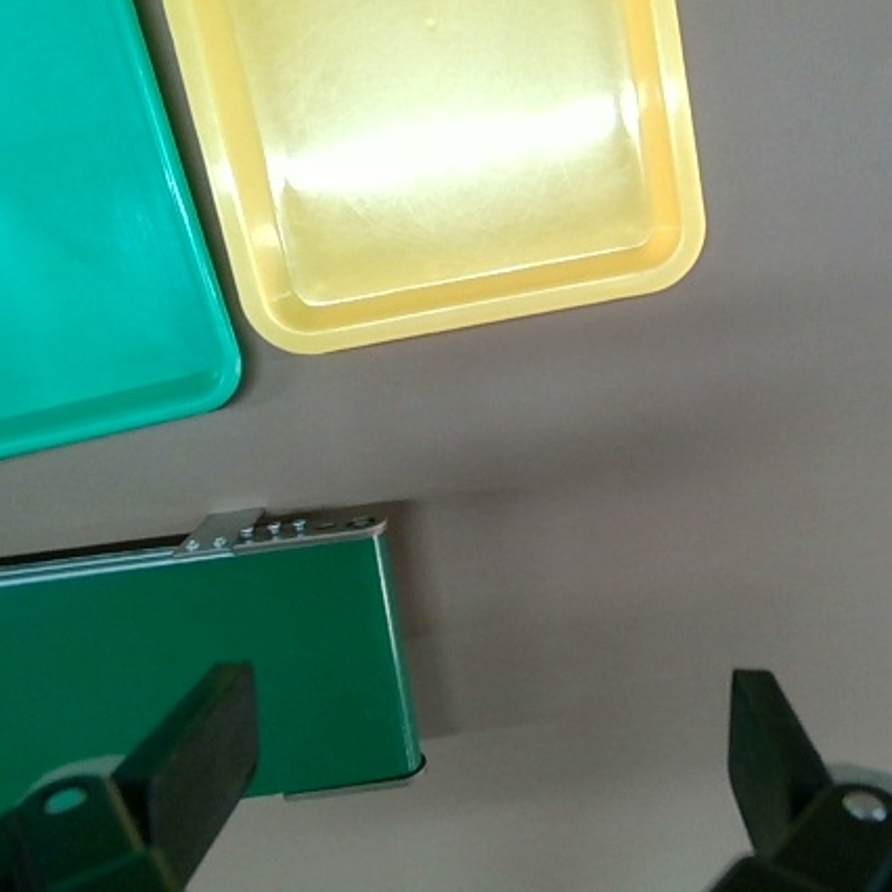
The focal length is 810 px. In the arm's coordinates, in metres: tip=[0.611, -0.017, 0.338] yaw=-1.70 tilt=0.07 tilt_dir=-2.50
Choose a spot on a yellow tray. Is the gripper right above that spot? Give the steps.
Yellow tray: pixel (434, 76)
Where the gripper would land: (502, 398)
Error right in the picture ≈ -0.034 m
Error up in the picture ≈ 0.187 m
Picture right, in the arm's axes = (cos(yaw), sin(yaw)) = (cos(-1.70), sin(-1.70)) = (-0.129, -0.992)
Picture up, in the arm's axes = (-sin(yaw), cos(yaw)) = (0.992, -0.129)
Move = error right × picture right + error up × picture up = -0.034 × (-0.129, -0.992) + 0.187 × (0.992, -0.129) = (0.190, 0.010) m
Goal = tip + move = (0.611, -0.017) + (0.190, 0.010) = (0.801, -0.007) m
Distance to move = √(0.190² + 0.010²) = 0.190 m
Lined up (within 0.02 m)? 0.190 ≥ 0.02, so no
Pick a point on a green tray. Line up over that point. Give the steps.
Green tray: pixel (53, 315)
Where the gripper would land: (502, 398)
Error right in the picture ≈ -0.261 m
Error up in the picture ≈ 0.056 m
Picture right, in the arm's axes = (cos(yaw), sin(yaw)) = (cos(-1.70), sin(-1.70)) = (-0.129, -0.992)
Picture up, in the arm's axes = (-sin(yaw), cos(yaw)) = (0.992, -0.129)
Move = error right × picture right + error up × picture up = -0.261 × (-0.129, -0.992) + 0.056 × (0.992, -0.129) = (0.089, 0.252) m
Goal = tip + move = (0.611, -0.017) + (0.089, 0.252) = (0.700, 0.235) m
Distance to move = √(0.089² + 0.252²) = 0.267 m
Lined up to begin with (within 0.02 m)? 0.267 ≥ 0.02, so no
